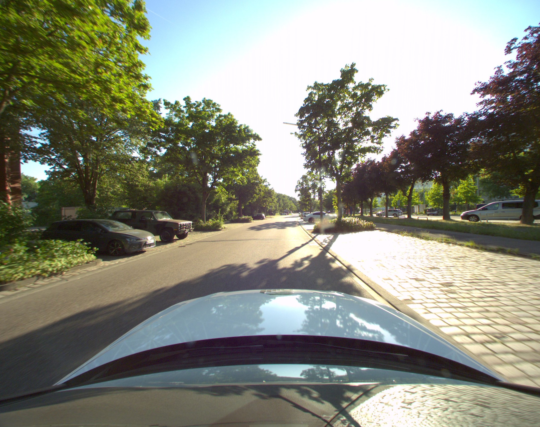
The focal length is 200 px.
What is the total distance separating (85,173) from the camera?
61.4 ft

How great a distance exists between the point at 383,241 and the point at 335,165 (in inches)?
300

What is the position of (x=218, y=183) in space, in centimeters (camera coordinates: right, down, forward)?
(-575, -296, 2104)

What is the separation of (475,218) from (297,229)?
51.7 ft

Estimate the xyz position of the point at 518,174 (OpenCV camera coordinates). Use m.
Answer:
(14.86, -2.25, 12.28)

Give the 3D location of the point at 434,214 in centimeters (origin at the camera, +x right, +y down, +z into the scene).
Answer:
(3064, 36, 3845)

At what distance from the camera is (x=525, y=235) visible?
7.86m

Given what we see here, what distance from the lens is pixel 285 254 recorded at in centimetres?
756

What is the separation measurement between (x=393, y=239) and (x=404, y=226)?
668cm

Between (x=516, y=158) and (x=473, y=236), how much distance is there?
8.71m

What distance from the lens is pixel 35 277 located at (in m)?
5.05

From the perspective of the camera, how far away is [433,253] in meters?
6.47

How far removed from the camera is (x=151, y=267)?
6.26 m

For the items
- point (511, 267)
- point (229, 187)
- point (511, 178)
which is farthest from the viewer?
point (229, 187)

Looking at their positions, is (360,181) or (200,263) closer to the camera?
(200,263)

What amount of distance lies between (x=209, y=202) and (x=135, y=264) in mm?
26634

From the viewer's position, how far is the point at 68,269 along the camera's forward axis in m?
5.79

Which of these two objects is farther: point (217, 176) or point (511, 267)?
point (217, 176)

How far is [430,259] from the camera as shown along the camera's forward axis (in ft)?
18.9

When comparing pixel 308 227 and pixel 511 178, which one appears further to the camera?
pixel 308 227

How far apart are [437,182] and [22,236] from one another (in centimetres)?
2678

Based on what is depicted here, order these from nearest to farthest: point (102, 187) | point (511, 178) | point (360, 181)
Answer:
point (511, 178)
point (102, 187)
point (360, 181)

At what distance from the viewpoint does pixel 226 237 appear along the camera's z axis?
14125 millimetres
